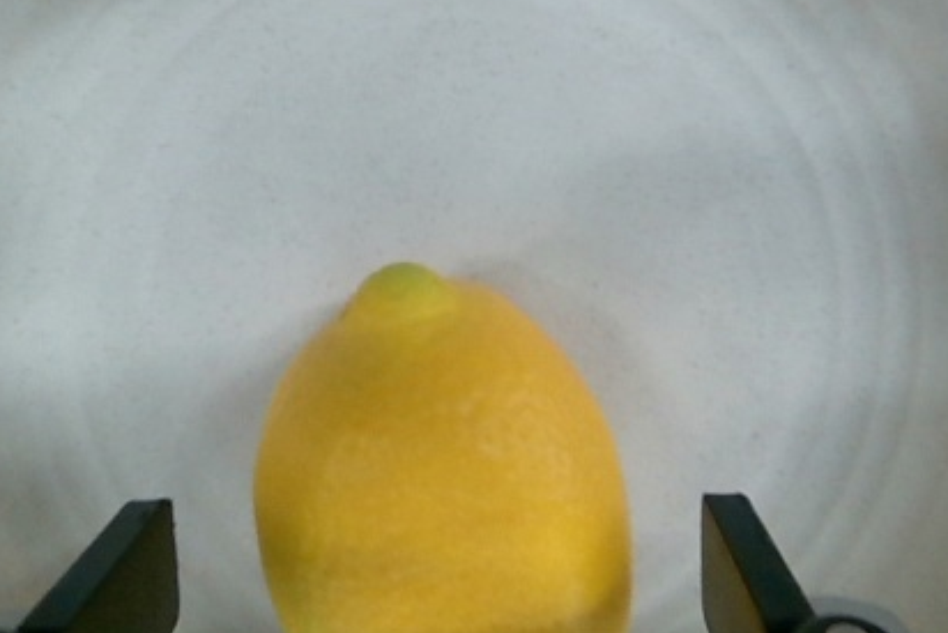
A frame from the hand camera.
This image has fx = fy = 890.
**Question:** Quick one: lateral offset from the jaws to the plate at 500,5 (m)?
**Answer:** Right by 0.012 m.

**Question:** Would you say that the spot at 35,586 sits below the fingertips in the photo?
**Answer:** Yep.

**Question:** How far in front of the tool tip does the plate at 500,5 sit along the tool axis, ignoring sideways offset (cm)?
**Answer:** 3.3 cm.

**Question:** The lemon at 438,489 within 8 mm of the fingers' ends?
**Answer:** Nope.

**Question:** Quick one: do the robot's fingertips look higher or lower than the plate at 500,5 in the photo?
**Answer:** Lower.

